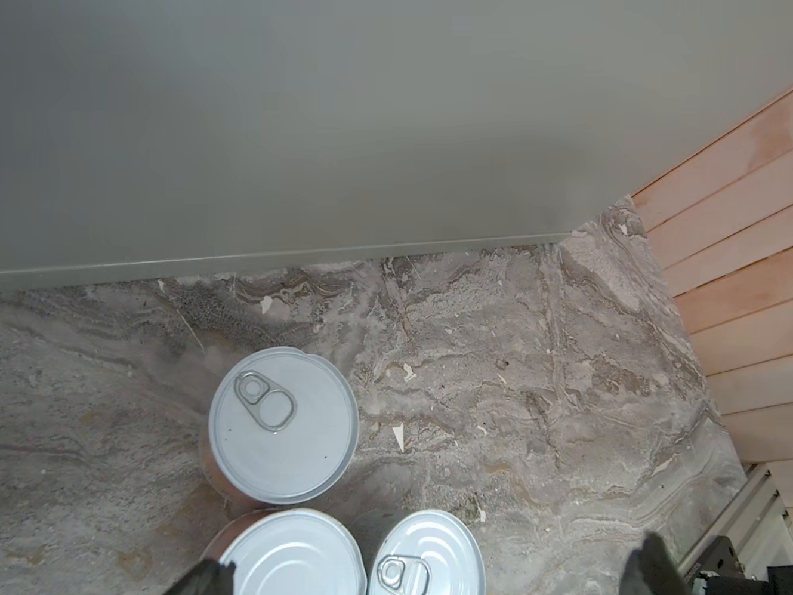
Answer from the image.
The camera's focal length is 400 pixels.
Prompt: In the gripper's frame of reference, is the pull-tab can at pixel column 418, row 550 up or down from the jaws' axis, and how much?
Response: Down 108 mm.

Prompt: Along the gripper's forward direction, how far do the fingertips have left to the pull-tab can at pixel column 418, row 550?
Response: Approximately 92 mm.

